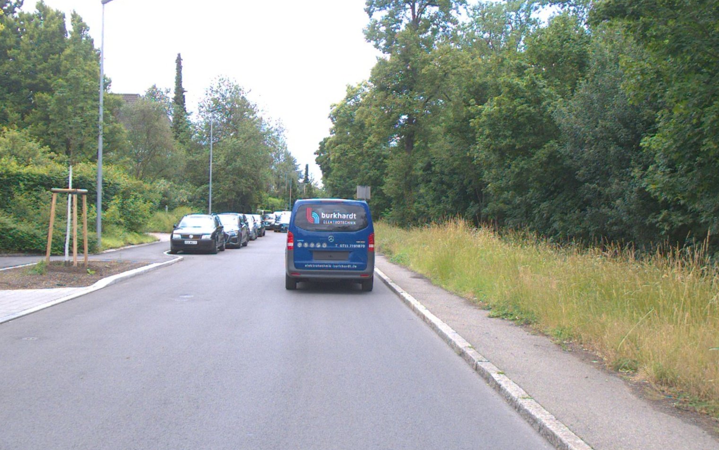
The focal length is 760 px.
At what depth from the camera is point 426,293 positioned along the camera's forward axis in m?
15.2

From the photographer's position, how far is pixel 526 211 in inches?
1593

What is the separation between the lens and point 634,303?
9.15 meters

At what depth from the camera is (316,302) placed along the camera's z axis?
1401 centimetres

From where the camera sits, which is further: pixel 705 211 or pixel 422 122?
pixel 422 122

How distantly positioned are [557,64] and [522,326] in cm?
2333

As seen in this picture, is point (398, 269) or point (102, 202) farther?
point (102, 202)

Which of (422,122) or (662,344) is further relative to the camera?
(422,122)

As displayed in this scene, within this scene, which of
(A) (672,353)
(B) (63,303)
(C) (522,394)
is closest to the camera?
(C) (522,394)

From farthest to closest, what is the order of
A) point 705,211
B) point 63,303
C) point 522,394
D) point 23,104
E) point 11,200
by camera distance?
point 23,104 > point 11,200 > point 705,211 > point 63,303 > point 522,394

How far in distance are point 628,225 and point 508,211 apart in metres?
22.8

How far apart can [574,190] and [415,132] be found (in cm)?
1758

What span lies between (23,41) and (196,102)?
27.7 m

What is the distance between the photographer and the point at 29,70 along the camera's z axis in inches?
1654

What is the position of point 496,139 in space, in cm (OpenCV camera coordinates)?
(555, -330, 3101)

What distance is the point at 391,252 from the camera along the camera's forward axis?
97.2 ft

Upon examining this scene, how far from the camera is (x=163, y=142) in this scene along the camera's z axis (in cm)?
5016

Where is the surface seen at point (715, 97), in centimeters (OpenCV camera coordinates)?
(763, -261, 1649)

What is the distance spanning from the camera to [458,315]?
38.5ft

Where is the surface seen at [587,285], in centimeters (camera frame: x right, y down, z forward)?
(338, 85, 1141)

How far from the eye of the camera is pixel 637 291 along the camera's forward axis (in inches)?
374

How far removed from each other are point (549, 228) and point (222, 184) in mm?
40279

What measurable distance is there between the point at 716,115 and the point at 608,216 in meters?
12.8
